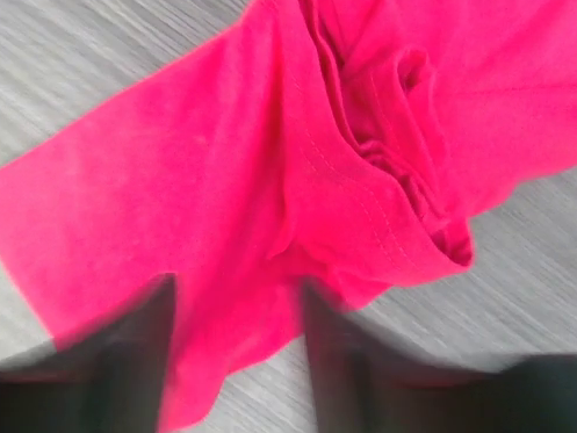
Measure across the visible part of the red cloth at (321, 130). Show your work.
Actual size ~ 14.1 cm
Edges: (240, 19), (430, 280)
Size in pixels = sqrt((430 - 240)**2 + (280 - 19)**2) = 323 px
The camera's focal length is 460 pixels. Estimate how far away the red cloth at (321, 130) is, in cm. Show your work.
Depth = focal length * actual size / size in pixels = 460 * 14.1 / 323 = 20.1 cm
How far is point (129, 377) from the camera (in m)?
0.092
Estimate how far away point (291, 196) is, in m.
0.192
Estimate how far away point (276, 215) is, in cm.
20.5
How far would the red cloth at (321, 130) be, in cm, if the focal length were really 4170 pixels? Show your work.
Depth = focal length * actual size / size in pixels = 4170 * 14.1 / 323 = 182.0 cm
